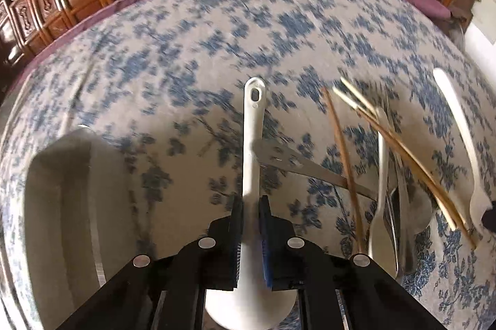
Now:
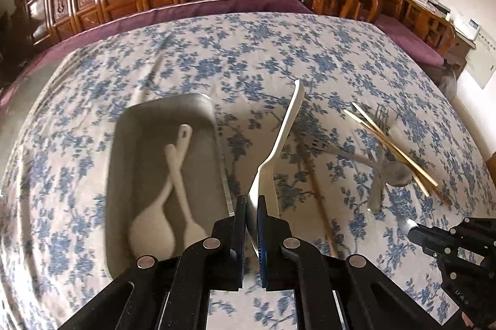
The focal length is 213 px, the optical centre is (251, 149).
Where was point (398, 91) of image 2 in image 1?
[409, 53]
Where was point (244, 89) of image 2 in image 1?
[170, 88]
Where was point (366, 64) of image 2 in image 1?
[358, 19]
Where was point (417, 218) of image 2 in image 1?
[436, 267]
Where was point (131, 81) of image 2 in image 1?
[63, 103]
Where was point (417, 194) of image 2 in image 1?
[440, 228]
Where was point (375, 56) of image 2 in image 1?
[369, 8]
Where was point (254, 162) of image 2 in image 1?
[172, 212]
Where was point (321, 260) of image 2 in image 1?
on the gripper
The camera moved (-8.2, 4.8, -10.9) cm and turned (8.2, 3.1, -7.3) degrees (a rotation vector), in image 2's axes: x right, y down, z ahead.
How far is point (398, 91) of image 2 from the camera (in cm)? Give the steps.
Match in image 1: (409, 53)
Lens distortion: too large to triangulate
Estimated depth ≈ 35.5 cm
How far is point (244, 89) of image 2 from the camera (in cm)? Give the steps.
Match in image 1: (170, 88)
Lens distortion: too large to triangulate
Estimated depth ≈ 32.7 cm
